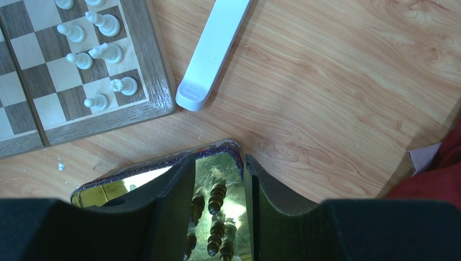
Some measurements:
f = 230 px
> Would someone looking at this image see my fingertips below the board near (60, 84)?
Yes.
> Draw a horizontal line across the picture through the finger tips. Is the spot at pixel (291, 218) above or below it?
Below.
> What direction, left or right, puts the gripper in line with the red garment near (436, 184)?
Right.
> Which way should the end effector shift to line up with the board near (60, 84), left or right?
Left.
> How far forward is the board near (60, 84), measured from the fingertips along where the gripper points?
About 105 mm.
